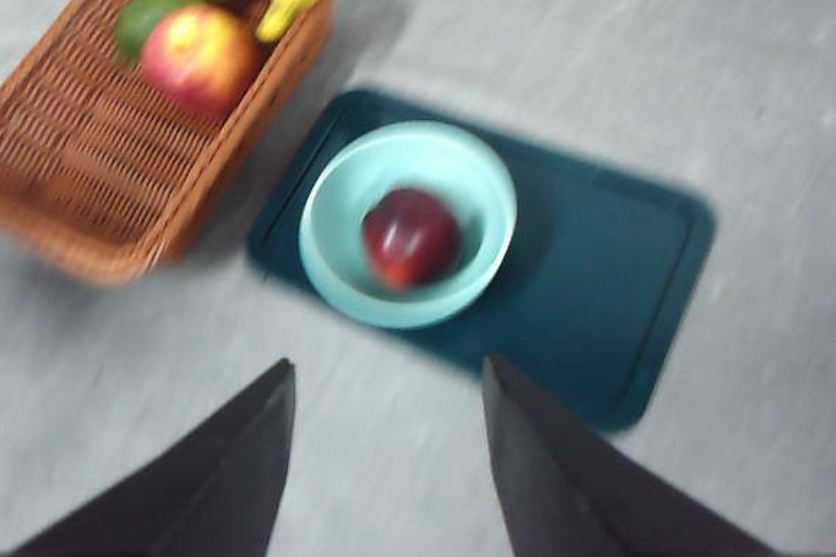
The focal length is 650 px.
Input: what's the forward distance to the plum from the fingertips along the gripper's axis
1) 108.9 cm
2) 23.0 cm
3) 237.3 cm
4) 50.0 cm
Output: 2) 23.0 cm
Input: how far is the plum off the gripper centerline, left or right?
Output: 1.4 cm right.
